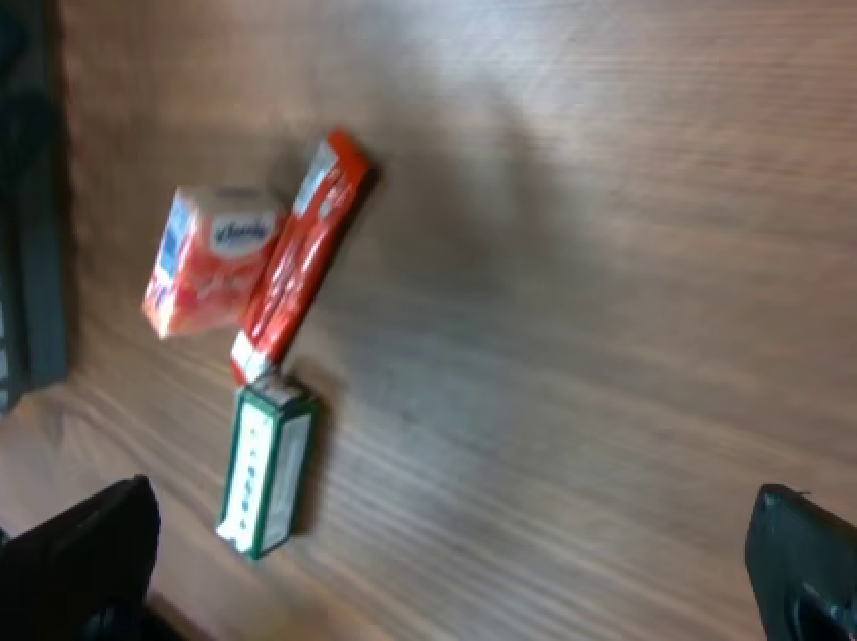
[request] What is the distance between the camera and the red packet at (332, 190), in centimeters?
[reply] 29.7 cm
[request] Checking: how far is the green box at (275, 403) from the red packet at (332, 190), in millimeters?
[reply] 109 mm
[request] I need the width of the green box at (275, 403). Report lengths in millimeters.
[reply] 36 mm
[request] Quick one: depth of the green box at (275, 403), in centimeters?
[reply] 32.1 cm
